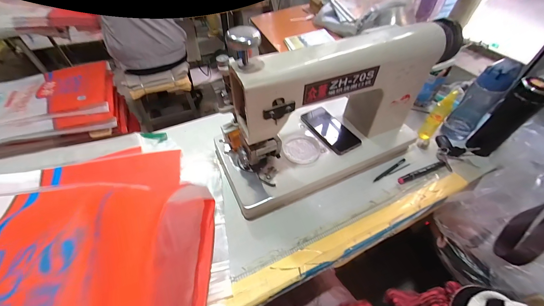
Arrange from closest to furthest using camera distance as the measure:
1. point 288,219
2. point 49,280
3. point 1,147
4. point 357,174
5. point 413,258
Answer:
point 49,280 < point 288,219 < point 357,174 < point 413,258 < point 1,147

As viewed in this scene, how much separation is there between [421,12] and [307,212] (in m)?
1.01

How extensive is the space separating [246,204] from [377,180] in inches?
13.27

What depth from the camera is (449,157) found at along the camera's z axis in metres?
0.63

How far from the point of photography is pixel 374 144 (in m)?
0.59

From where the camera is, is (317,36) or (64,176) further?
(317,36)

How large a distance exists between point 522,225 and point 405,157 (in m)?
0.28

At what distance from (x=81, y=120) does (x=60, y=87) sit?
0.834ft

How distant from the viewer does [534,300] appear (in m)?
0.47

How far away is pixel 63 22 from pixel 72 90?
0.40 meters

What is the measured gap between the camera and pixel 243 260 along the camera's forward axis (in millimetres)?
462

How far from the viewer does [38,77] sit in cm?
138.9

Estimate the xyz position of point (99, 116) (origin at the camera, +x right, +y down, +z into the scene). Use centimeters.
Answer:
(-91.7, -19.2, 123.8)

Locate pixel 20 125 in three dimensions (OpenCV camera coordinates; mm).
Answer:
(-1213, -131, 1124)

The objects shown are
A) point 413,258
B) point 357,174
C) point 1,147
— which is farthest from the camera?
point 1,147

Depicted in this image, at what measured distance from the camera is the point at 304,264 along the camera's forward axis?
454mm

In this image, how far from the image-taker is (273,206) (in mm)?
527

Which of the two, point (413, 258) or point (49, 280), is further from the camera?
point (413, 258)

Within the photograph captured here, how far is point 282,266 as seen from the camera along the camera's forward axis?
452 millimetres

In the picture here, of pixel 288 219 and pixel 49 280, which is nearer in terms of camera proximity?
pixel 49 280

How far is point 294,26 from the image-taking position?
1354 millimetres

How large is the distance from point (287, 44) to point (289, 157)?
697 mm

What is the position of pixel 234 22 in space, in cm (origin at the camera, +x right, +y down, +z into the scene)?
(-27.4, -96.9, 172.2)
